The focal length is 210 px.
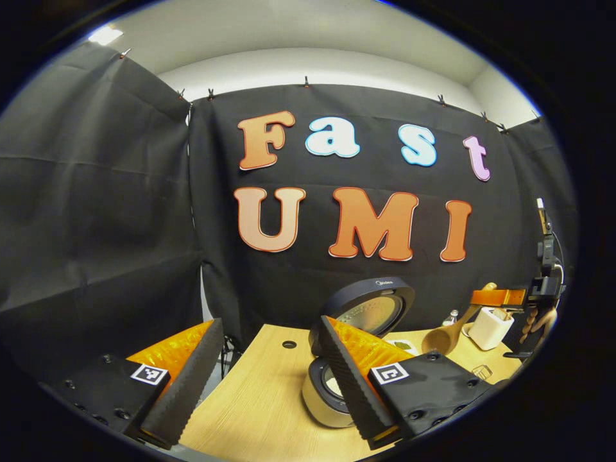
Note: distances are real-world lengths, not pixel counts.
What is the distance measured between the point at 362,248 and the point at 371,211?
0.17m

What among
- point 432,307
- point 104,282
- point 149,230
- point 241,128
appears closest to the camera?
point 104,282

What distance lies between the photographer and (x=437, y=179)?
0.79 metres

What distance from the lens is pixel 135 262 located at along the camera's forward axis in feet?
1.74

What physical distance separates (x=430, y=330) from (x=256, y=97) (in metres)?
1.65

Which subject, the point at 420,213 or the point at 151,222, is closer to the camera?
the point at 151,222

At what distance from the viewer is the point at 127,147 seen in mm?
495

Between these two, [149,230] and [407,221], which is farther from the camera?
[407,221]

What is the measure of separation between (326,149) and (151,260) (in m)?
0.92

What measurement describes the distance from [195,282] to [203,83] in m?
1.45

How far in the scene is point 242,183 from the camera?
0.92 m

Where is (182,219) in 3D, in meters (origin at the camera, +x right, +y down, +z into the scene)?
(-0.606, -0.069, 0.861)

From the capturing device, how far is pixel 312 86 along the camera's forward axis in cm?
85.1

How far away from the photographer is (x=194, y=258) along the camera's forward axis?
2.908ft

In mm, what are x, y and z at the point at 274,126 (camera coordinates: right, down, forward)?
(-142, -587, 877)

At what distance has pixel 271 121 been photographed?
2.876 feet

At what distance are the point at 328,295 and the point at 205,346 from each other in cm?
83.4

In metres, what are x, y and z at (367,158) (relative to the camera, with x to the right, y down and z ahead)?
(0.274, -0.357, 0.832)

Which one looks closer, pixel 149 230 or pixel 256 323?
pixel 149 230

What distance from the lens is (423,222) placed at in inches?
31.62

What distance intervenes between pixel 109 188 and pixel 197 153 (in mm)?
585

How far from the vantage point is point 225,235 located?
982 millimetres

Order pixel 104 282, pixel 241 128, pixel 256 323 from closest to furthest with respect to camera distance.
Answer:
pixel 104 282, pixel 241 128, pixel 256 323
